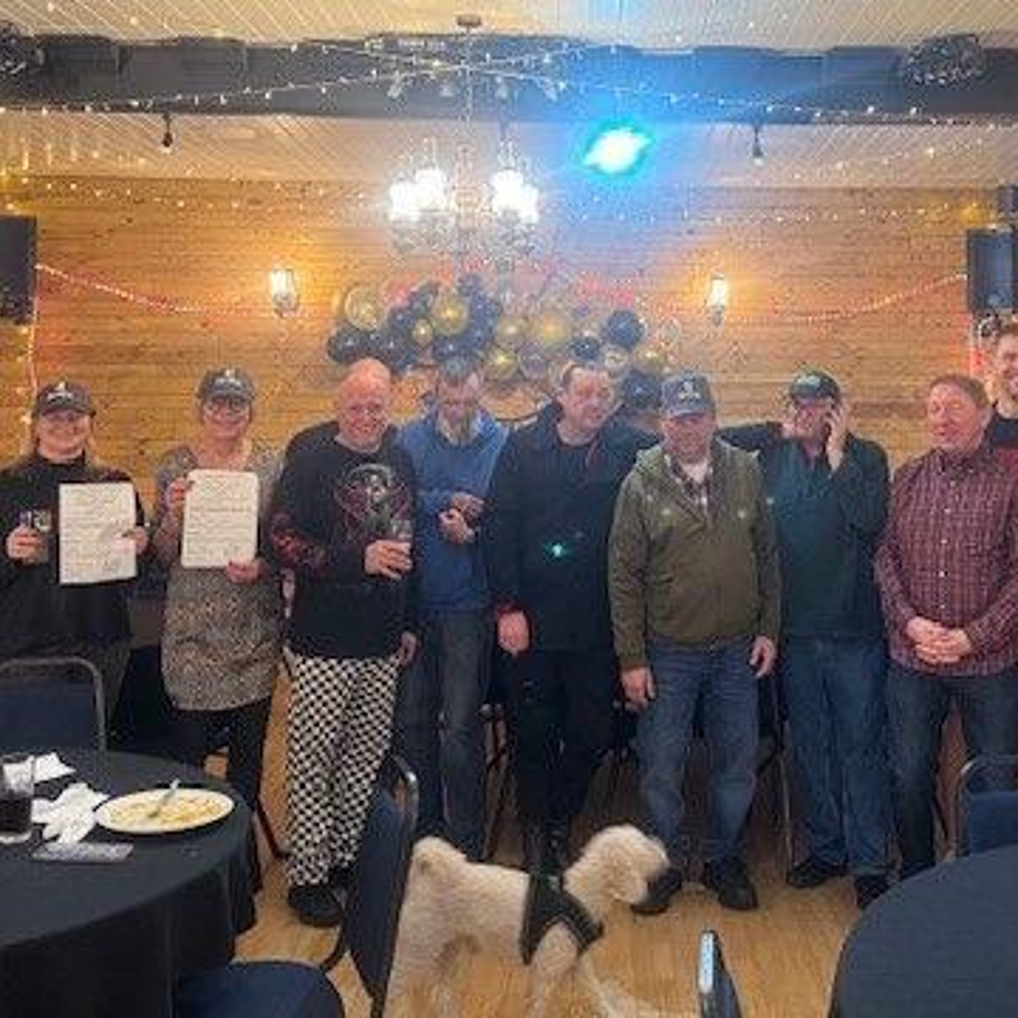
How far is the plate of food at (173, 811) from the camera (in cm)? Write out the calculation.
Endpoints: (95, 816), (235, 807)
Physical size: about 26.3 cm
Size in pixels = sqrt((235 - 95)^2 + (816 - 807)^2) = 140 px
Focal length: about 1140 px
Distance = focal length * physical size / size in pixels = 1140 * 26.3 / 140 = 214.2 cm
